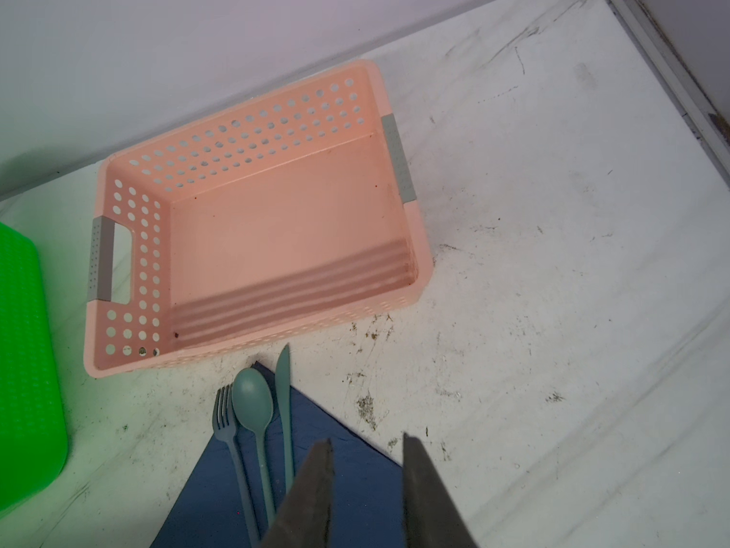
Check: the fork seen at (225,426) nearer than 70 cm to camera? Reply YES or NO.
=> YES
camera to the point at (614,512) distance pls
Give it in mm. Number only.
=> 238
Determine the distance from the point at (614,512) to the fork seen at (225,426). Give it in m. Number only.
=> 0.318
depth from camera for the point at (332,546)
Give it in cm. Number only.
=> 26.8
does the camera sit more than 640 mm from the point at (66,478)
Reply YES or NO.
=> NO
